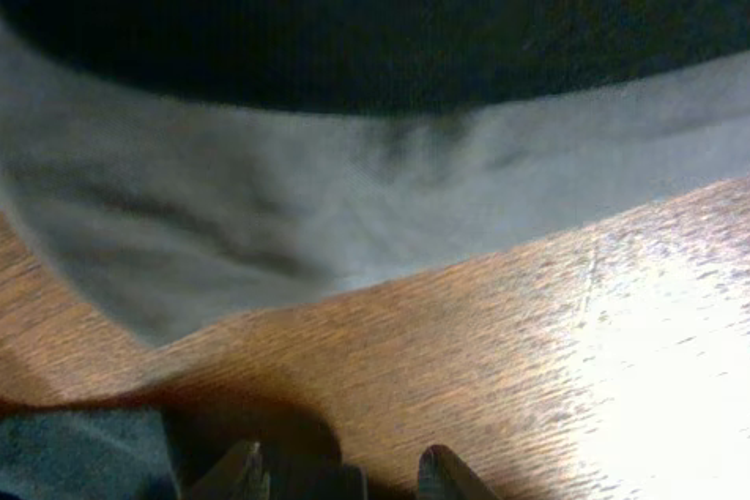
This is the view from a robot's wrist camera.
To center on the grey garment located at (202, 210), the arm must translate left.
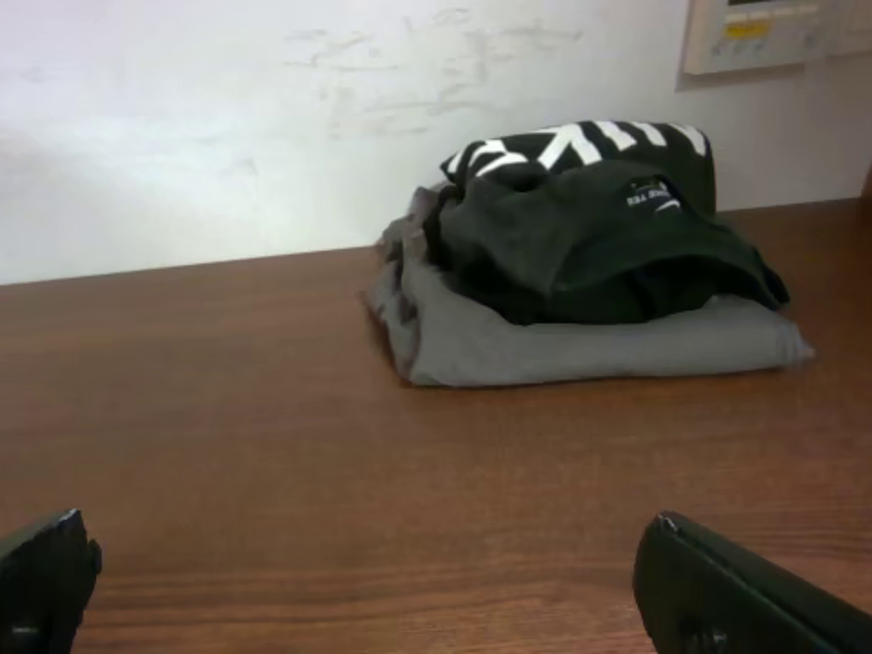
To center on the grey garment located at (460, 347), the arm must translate right.
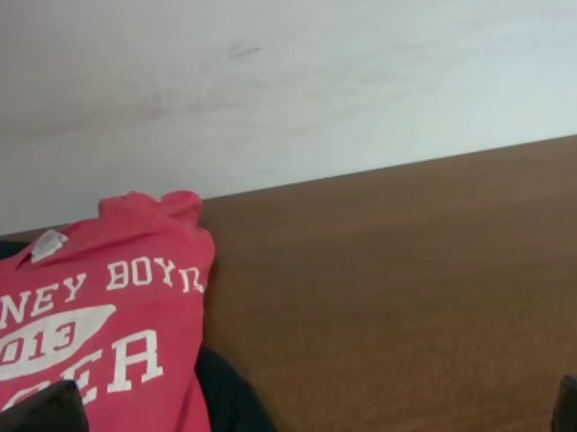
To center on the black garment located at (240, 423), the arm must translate left.
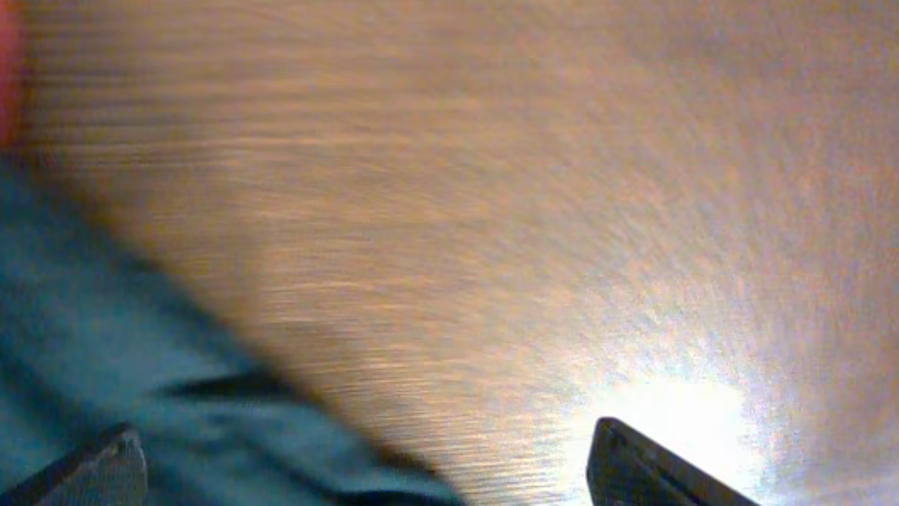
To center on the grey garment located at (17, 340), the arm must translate left.
